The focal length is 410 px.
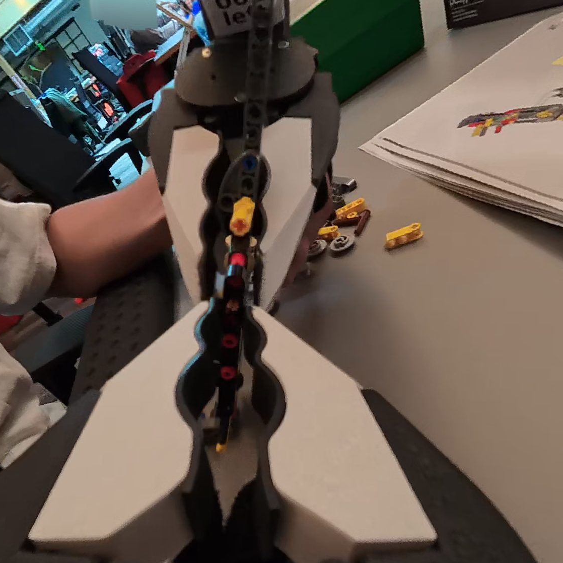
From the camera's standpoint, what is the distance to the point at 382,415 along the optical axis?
8.7 cm

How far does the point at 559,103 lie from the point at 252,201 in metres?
0.273

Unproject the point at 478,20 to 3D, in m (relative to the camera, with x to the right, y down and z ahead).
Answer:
(0.198, -0.261, 0.508)

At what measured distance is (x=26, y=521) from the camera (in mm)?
56

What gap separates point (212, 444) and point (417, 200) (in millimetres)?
228

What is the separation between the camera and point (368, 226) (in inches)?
12.97

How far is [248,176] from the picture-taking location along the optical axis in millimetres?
154

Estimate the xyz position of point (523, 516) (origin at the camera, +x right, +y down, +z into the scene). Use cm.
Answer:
(8.5, 8.5, 14.2)

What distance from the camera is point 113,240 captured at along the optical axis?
40.0cm

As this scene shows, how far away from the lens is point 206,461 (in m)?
0.078

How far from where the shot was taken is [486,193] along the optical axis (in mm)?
277

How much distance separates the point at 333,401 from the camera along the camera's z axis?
3.56 inches

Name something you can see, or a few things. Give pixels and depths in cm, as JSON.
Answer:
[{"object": "model", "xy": [232, 342], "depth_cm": 13.2}, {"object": "green bin", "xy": [360, 28], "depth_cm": 51.5}, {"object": "table", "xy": [486, 446], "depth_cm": 16.7}, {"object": "yellow pin", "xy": [241, 216], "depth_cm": 14.3}]

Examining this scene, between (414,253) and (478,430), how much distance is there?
0.133 metres
